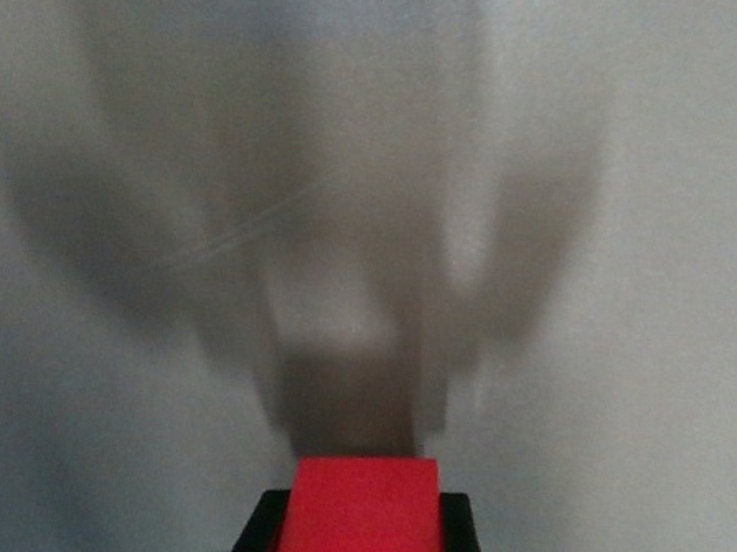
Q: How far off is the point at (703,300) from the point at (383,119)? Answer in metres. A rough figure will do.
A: Roughly 0.09 metres.
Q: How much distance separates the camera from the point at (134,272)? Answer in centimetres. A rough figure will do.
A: Roughly 17 centimetres.
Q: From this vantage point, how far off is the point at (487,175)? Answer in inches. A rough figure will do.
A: Roughly 6 inches.
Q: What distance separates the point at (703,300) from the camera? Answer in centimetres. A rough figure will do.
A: Roughly 16 centimetres.
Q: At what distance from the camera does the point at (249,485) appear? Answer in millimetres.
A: Roughly 196 millimetres.
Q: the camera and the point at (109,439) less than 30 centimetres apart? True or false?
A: True.
